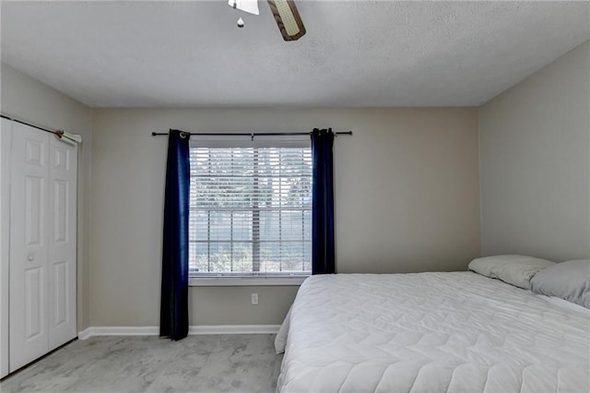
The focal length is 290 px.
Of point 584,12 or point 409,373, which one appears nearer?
point 409,373

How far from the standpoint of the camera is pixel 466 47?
2076 mm

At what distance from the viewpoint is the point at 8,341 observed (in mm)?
2309

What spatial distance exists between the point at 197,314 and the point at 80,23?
2.74m

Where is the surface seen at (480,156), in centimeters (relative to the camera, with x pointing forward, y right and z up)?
(323, 205, 44)

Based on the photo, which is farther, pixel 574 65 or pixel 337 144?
pixel 337 144

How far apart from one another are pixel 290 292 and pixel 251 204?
1070 mm

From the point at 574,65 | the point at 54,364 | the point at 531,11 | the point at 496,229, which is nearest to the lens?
the point at 531,11

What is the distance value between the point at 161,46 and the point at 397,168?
2.51 m

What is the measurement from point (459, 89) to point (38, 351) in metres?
4.49

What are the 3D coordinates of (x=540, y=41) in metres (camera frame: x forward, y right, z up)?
(2.01, 1.69, 1.06)

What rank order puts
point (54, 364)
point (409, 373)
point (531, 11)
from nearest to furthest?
point (409, 373) → point (531, 11) → point (54, 364)

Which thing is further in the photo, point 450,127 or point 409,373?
point 450,127

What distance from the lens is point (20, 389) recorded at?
7.12 feet

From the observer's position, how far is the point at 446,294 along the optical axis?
2.08m

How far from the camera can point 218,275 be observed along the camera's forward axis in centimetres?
321

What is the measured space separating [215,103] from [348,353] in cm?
275

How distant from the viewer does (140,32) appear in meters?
1.88

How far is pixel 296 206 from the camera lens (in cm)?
327

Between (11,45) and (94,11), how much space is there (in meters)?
0.89

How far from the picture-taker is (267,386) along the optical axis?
2.19m

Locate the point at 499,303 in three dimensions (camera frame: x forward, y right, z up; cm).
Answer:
(183, 128, -67)

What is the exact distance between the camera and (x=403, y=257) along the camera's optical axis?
3.21m
